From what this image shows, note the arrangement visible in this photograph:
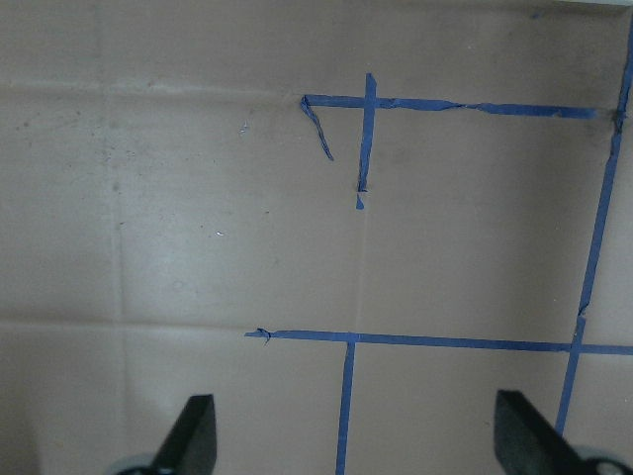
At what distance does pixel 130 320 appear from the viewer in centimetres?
48.6

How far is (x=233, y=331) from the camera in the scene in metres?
0.488

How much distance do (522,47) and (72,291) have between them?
0.504 meters

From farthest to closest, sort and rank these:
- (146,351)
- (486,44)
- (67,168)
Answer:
1. (146,351)
2. (67,168)
3. (486,44)

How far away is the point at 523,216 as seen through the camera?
0.456 m

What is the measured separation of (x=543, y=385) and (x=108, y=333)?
47.1 centimetres

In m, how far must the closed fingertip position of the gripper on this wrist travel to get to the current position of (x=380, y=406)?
0.372

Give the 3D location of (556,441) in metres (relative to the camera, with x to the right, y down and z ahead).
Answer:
(0.059, 0.050, 0.113)

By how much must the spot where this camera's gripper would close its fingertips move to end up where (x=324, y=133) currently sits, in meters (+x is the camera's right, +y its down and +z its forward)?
(-0.006, -0.157, 0.280)

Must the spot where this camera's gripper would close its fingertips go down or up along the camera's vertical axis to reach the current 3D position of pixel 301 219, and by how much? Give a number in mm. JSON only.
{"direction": "up", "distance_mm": 76}

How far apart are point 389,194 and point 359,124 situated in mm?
74

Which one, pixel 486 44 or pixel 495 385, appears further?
pixel 495 385

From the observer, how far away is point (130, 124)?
0.440 meters

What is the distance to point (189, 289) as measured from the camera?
1.567 feet

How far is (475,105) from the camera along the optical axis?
43.3 centimetres

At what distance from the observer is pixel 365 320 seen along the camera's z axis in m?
0.483

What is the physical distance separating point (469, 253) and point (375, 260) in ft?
0.312

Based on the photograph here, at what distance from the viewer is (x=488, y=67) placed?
42.5 cm

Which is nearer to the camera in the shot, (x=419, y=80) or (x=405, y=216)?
(x=419, y=80)

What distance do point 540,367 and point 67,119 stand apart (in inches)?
21.40

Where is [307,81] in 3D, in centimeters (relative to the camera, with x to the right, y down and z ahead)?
(-1.1, -14.5, 42.9)

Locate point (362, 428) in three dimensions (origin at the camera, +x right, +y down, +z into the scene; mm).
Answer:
(49, 213, 512)

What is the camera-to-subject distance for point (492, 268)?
46.9 centimetres

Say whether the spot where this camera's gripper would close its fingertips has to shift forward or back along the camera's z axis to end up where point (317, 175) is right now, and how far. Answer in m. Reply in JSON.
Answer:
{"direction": "forward", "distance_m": 0.289}

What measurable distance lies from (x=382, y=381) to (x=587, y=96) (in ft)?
1.144

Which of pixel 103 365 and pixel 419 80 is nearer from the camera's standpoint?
pixel 419 80

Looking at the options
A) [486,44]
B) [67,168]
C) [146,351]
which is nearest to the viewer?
[486,44]
